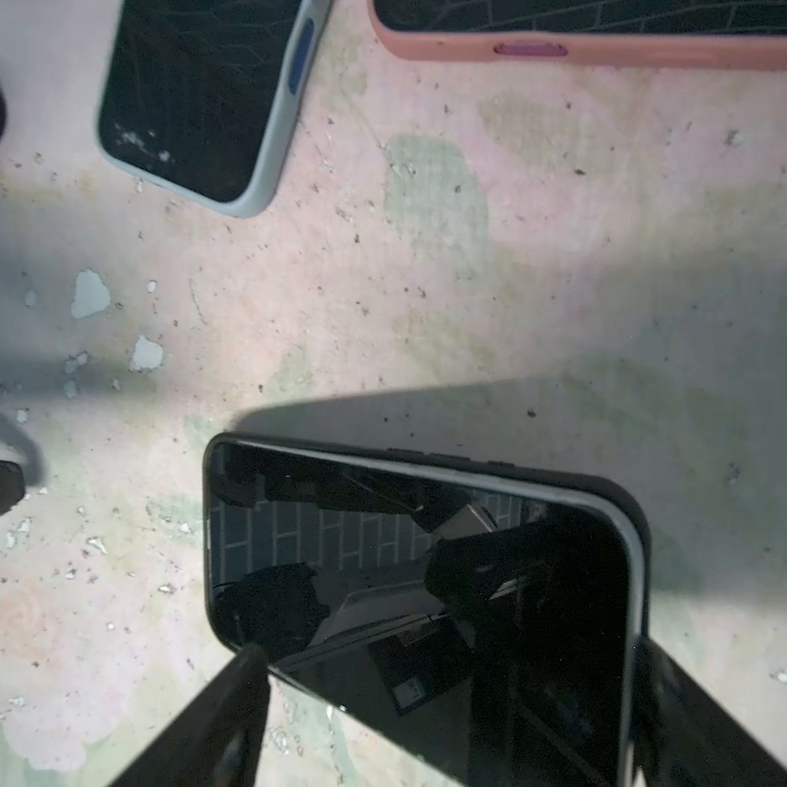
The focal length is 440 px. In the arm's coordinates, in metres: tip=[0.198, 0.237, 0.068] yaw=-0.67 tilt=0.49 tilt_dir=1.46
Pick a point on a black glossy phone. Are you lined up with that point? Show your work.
Black glossy phone: pixel (415, 545)
Where the gripper would land: (458, 614)
Error right in the image ≈ -0.013 m
Error up in the image ≈ 0.014 m
Image right, in the arm's axes = (cos(yaw), sin(yaw)) = (cos(-0.67), sin(-0.67)) = (0.784, -0.621)
Image up, in the arm's axes = (-sin(yaw), cos(yaw)) = (0.621, 0.784)
Move = error right · image right + error up · image up = -0.013 · (0.784, -0.621) + 0.014 · (0.621, 0.784) = (-0.001, 0.019) m
Goal = tip + move = (0.198, 0.237) + (-0.001, 0.019) = (0.197, 0.256) m
Distance to move = √((-0.001)² + 0.019²) = 0.019 m
Lined up (within 0.02 m)? 0.019 < 0.02, so yes
